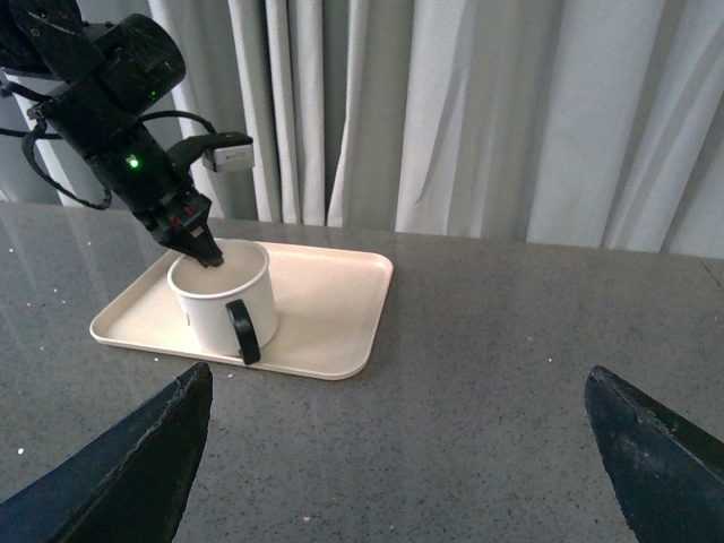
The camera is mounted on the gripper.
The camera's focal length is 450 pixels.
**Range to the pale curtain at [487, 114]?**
55.4 centimeters

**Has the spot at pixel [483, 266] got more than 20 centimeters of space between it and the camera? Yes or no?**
Yes

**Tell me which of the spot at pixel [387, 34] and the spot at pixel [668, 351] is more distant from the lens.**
The spot at pixel [387, 34]

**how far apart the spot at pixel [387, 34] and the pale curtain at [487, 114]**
15.5 centimeters

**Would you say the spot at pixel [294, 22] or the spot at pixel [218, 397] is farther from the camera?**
The spot at pixel [294, 22]

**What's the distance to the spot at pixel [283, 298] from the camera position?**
53.7 centimeters

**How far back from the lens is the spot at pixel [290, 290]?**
55.1 centimeters

